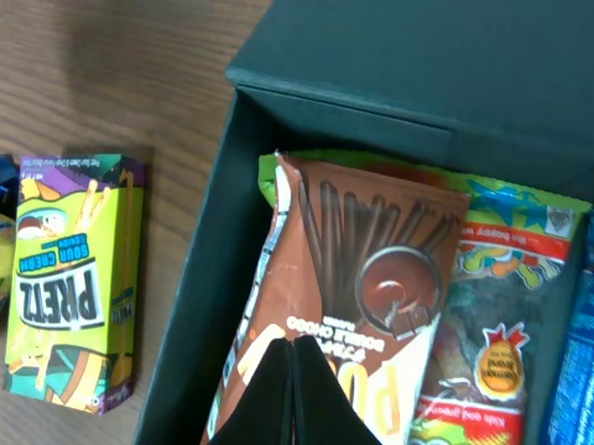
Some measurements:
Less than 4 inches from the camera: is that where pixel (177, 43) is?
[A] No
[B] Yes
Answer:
A
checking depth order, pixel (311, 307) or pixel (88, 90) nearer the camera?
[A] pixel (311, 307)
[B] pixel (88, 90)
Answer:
A
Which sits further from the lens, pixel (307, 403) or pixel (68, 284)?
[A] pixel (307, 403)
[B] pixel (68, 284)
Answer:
B
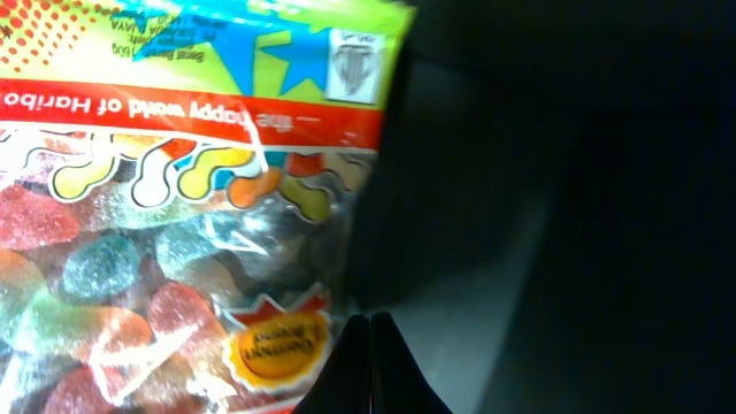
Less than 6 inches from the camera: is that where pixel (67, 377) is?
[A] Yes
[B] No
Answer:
A
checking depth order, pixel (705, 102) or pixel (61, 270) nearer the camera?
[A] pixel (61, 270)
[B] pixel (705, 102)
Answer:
A
